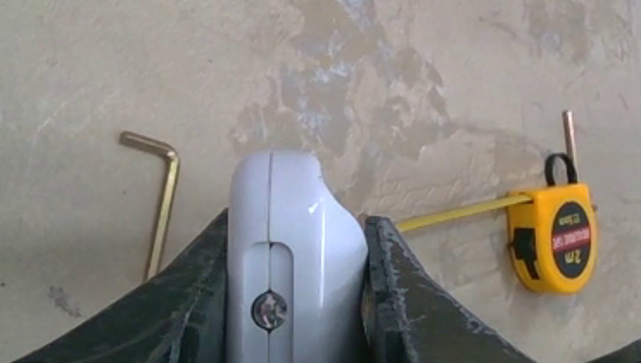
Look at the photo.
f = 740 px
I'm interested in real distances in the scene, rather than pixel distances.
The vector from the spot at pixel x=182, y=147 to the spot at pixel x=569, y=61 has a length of 27.3 centimeters.
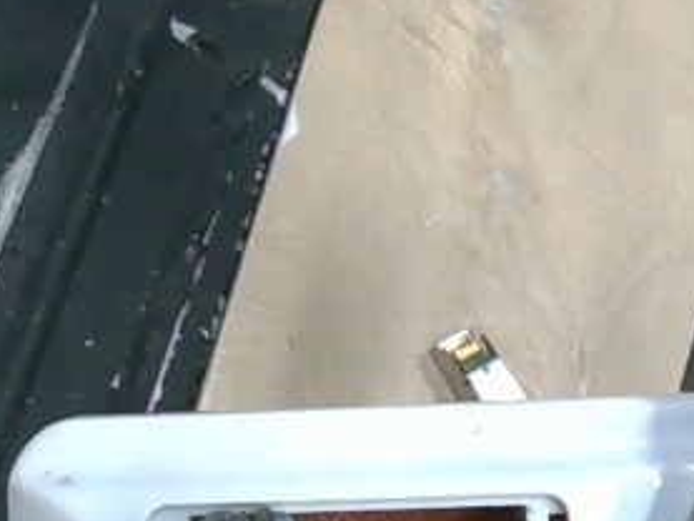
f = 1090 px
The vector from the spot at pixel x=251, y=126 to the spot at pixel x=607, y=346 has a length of 12.1 centimeters.
